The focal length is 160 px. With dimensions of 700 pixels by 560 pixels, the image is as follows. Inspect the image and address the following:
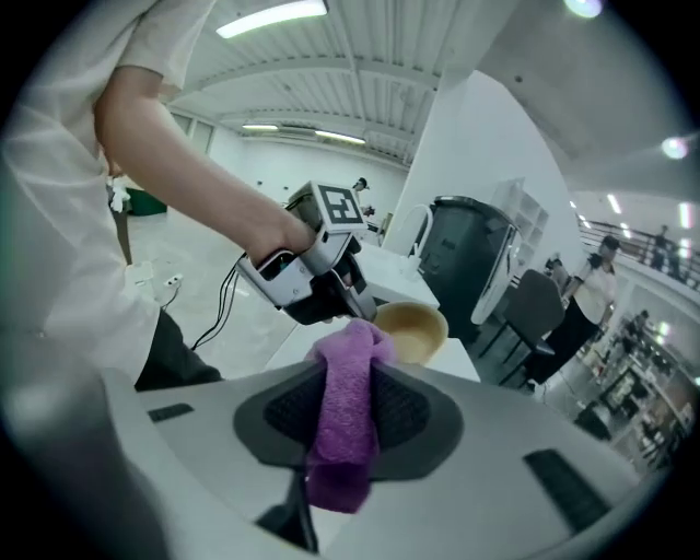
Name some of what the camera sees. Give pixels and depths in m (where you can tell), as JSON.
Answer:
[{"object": "cloth", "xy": [343, 421]}, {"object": "bowl", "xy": [411, 325], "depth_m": 0.224}]

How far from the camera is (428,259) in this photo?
43.81 inches

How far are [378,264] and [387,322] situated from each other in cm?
62.0

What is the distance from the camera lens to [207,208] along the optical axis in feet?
0.403

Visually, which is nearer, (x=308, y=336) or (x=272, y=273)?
(x=272, y=273)

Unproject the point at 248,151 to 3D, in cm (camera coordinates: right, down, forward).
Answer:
(-304.1, -378.4, 380.5)

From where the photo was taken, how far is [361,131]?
274.1 centimetres

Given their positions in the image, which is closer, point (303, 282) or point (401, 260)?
point (303, 282)

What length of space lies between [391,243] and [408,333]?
1242mm

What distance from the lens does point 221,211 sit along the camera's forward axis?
128mm

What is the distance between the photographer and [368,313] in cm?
21.0

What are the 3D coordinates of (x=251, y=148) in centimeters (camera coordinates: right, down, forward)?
(-295.5, -385.6, 375.9)

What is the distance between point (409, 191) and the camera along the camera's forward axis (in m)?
1.230

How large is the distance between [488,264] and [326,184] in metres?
1.154

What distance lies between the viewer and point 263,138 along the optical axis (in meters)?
3.522

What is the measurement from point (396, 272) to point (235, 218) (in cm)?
72.3

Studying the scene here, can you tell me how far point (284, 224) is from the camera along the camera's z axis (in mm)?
156

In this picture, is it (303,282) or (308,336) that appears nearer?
(303,282)
